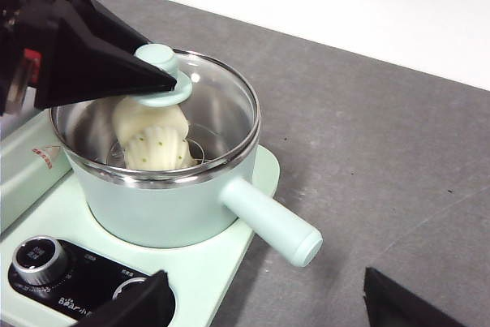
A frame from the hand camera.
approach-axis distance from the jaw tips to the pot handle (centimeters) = 13
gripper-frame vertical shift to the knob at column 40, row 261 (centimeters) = 7 down
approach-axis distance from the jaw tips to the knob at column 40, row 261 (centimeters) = 13
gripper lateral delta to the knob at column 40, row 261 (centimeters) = 17 left
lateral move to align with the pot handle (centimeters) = 1 right
